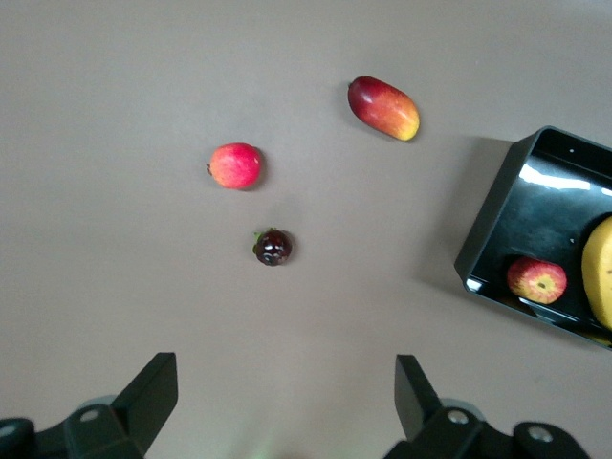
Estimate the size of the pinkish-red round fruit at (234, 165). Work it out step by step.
True span ≈ 8.2 cm
Endpoints: (207, 165), (260, 165)
Span in pixels = 260 − 207 = 53 px
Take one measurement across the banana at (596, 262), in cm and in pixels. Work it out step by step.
True span ≈ 14.3 cm
Endpoints: (596, 226), (596, 318)
Span in pixels = 318 − 226 = 92 px
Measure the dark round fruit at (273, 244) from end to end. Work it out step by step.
True span ≈ 5.8 cm
Endpoints: (265, 263), (280, 231)
Span in pixels = √((280 − 265)² + (263 − 231)²) = 35 px
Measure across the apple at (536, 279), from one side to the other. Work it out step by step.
True span ≈ 5.9 cm
Endpoints: (531, 299), (542, 260)
Span in pixels = √((542 − 531)² + (299 − 260)²) = 41 px
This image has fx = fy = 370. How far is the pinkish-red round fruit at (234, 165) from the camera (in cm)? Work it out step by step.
Distance from the camera = focal length × true span ÷ span in pixels = 370 × 8.2 ÷ 53 = 57.2 cm
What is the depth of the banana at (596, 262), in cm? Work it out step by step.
Distance from the camera = focal length × true span ÷ span in pixels = 370 × 14.3 ÷ 92 = 57.5 cm
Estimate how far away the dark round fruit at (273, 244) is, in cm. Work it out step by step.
Distance from the camera = focal length × true span ÷ span in pixels = 370 × 5.8 ÷ 35 = 61.3 cm
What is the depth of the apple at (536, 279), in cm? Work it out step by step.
Distance from the camera = focal length × true span ÷ span in pixels = 370 × 5.9 ÷ 41 = 53.2 cm
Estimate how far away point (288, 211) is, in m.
0.633
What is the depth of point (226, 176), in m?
0.574
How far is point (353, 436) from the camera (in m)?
0.683
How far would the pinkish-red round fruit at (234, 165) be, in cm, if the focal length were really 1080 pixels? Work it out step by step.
Distance from the camera = focal length × true span ÷ span in pixels = 1080 × 8.2 ÷ 53 = 167.1 cm
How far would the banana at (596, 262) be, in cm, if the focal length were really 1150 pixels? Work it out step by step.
Distance from the camera = focal length × true span ÷ span in pixels = 1150 × 14.3 ÷ 92 = 178.8 cm
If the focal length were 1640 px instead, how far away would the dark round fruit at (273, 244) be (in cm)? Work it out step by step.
Distance from the camera = focal length × true span ÷ span in pixels = 1640 × 5.8 ÷ 35 = 271.8 cm
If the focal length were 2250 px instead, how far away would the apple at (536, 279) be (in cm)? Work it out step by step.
Distance from the camera = focal length × true span ÷ span in pixels = 2250 × 5.9 ÷ 41 = 323.8 cm
